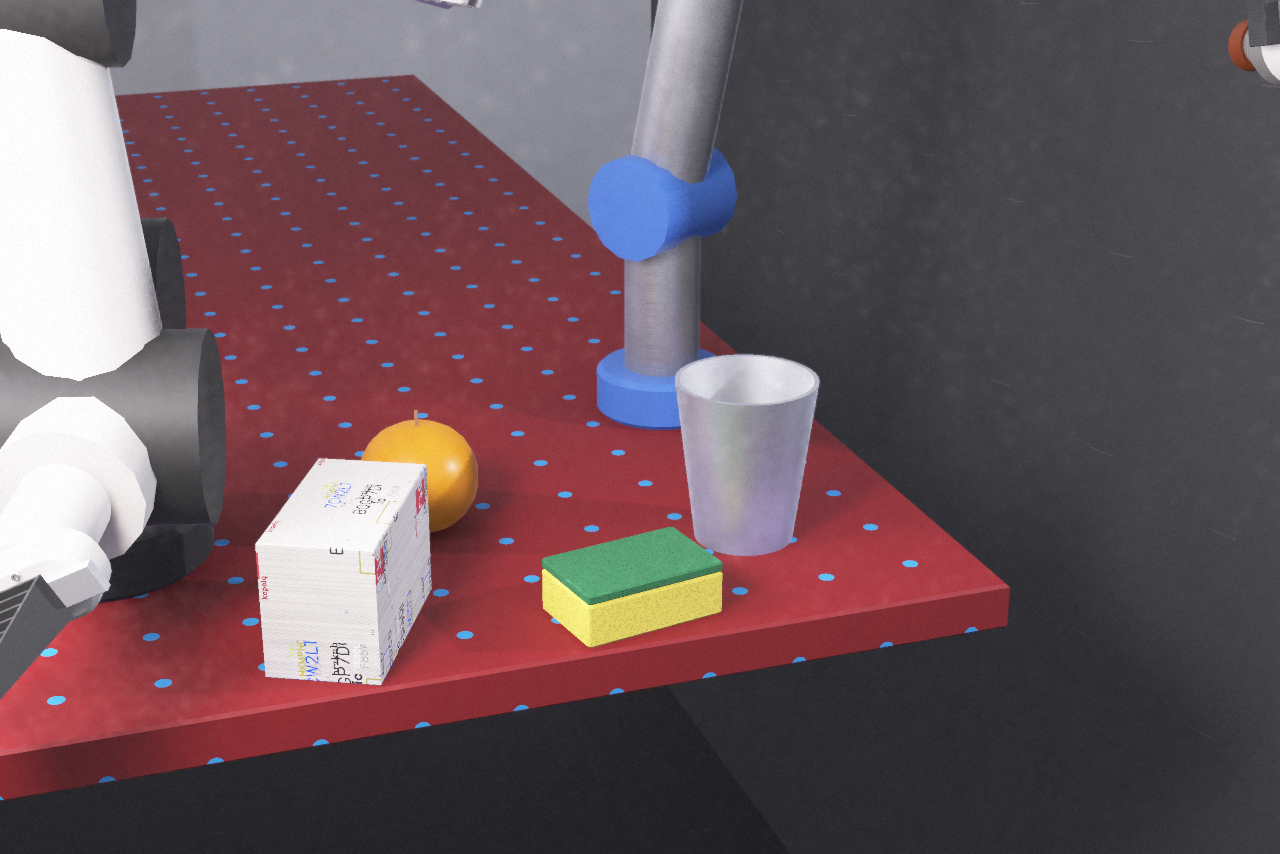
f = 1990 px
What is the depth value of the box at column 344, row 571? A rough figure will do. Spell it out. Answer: one hundred six centimetres
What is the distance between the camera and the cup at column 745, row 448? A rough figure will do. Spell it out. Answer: one hundred twenty centimetres
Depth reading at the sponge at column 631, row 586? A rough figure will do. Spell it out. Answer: one hundred thirteen centimetres
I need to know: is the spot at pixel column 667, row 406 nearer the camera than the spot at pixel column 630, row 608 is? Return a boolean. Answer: false
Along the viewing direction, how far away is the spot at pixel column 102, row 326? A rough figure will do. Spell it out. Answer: one hundred four centimetres
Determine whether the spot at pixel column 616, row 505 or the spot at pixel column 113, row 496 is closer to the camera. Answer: the spot at pixel column 113, row 496
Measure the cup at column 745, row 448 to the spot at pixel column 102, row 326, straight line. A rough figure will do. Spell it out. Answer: thirty-nine centimetres
